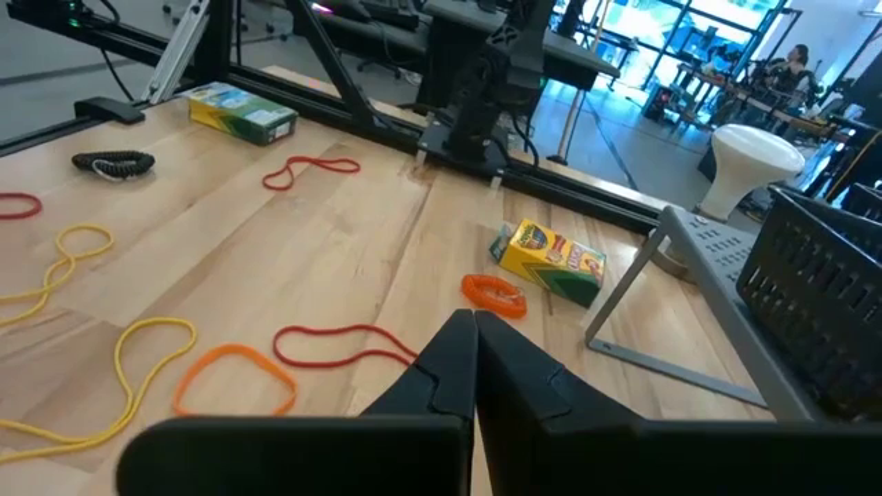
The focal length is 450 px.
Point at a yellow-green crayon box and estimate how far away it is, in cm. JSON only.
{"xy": [556, 262], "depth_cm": 43.3}
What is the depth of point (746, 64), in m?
3.922
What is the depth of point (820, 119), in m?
3.734
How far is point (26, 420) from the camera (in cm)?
21.0
